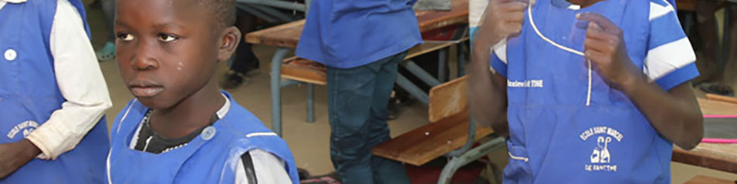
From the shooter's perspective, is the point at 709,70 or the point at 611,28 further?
the point at 709,70

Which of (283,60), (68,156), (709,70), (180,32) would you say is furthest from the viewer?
(709,70)

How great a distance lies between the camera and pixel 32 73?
243 cm

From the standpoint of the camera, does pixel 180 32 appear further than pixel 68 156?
No

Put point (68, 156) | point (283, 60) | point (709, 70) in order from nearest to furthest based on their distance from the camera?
point (68, 156)
point (283, 60)
point (709, 70)

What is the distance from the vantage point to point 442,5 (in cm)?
451

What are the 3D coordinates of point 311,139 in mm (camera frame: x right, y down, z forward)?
(-230, 194, 4948)

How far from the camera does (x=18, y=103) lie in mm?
2433

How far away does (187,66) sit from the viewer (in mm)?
1655

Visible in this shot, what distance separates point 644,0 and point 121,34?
0.83 m

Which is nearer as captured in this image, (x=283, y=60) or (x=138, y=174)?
(x=138, y=174)

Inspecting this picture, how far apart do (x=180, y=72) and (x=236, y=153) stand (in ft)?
0.45

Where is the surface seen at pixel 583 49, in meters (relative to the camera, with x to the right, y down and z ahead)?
(0.35, -0.07, 1.94)

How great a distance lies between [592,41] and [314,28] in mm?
1929

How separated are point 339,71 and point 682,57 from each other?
5.92 ft

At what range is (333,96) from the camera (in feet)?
11.9

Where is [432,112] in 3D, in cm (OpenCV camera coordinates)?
(17, 5, 324)

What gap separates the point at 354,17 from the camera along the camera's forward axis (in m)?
3.55

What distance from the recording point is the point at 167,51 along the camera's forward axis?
1.65m

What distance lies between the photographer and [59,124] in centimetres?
240

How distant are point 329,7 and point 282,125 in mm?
1734

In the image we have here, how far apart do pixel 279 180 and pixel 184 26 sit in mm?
247

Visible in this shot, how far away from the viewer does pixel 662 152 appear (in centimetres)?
200
